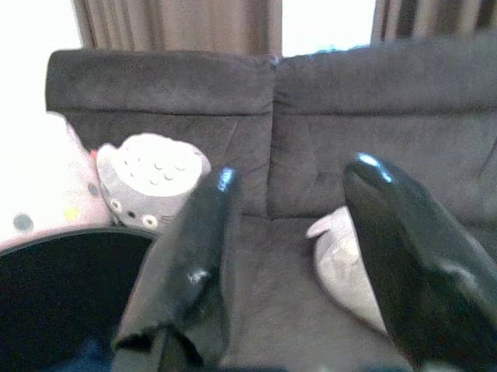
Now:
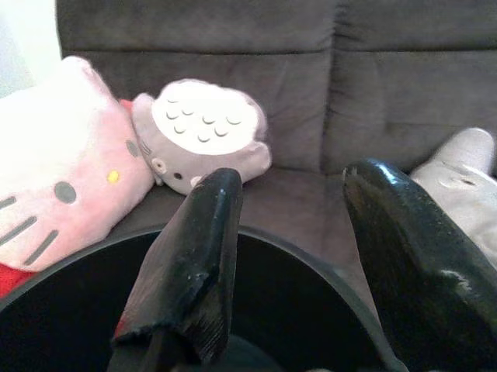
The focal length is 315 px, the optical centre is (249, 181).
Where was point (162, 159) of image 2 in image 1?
[119, 200]
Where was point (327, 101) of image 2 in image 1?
[269, 155]
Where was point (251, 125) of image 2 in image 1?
[196, 171]
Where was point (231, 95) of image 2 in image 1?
[181, 146]
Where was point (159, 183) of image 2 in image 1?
[116, 221]
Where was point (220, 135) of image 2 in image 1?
[169, 179]
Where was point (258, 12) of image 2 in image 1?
[211, 83]
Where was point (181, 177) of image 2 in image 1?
[134, 216]
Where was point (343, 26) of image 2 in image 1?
[280, 95]
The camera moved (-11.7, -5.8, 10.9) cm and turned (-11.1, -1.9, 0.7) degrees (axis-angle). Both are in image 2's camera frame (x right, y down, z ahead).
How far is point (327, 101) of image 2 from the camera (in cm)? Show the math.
In image 1: (269, 155)
Lens distortion: small
Without the rotation = (269, 155) rotated by (11.1, 1.9, -0.7) degrees = (280, 91)
Parallax in x = 280 - 327 = -47 px
Pixels from centre = 280 - 249 = 31 px
Depth = (focal length * move right - pixels from centre * move ahead) / parallax = (315 * (-11.7) - 31 * 10.9) / (-47) = (-3685.5 - 337.9) / (-47) = -4023.4 / (-47) = 85.6 cm
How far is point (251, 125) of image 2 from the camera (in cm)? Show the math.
In image 1: (196, 171)
Lens distortion: small
Without the rotation = (196, 171) rotated by (11.1, 1.9, -0.7) degrees = (205, 110)
Parallax in x = 205 - 251 = -46 px
Pixels from centre = 205 - 249 = -44 px
Depth = (focal length * move right - pixels from centre * move ahead) / parallax = (315 * (-11.7) - (-44) * 10.9) / (-46) = (-3685.5 - (-479.6)) / (-46) = -3205.9 / (-46) = 69.7 cm
